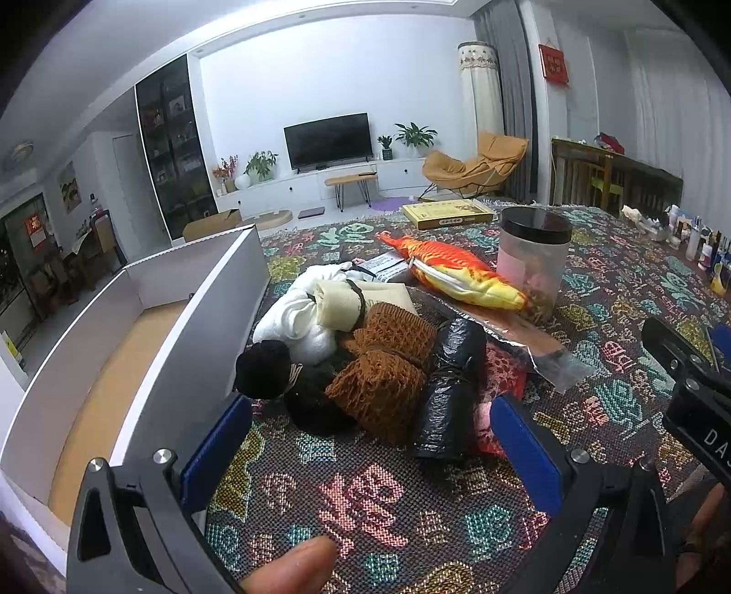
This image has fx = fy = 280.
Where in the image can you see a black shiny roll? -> (x=450, y=389)
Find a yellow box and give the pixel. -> (x=448, y=213)
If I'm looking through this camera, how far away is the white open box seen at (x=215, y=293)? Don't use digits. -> twenty-eight centimetres
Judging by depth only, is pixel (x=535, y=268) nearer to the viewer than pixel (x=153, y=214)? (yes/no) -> yes
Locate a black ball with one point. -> (x=263, y=368)
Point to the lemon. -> lemon not visible
